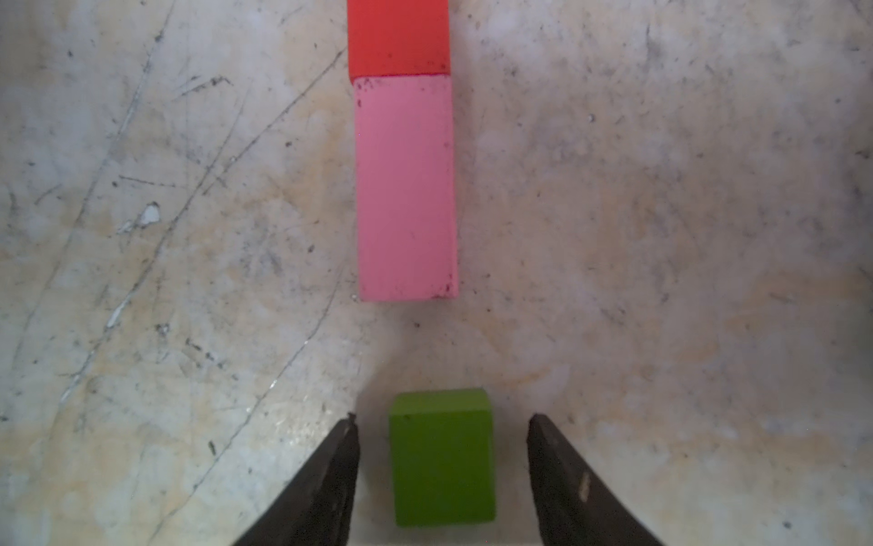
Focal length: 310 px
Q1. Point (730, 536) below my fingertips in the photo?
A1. Yes.

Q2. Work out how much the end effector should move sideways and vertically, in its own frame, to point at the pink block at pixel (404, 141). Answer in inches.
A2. It's 0.4 inches left and 3.1 inches up in the gripper's frame.

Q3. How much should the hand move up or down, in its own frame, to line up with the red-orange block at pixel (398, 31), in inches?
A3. It's 4.2 inches up in the gripper's frame.

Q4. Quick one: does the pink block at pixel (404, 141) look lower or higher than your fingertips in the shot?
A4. The pink block at pixel (404, 141) is higher in the shot.

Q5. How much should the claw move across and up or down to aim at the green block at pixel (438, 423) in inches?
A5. Move 0.0 inches left and 0.5 inches up.

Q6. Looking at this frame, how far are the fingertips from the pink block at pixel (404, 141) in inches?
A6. That's about 3.4 inches.

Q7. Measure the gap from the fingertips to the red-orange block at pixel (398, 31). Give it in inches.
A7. It's 4.6 inches.

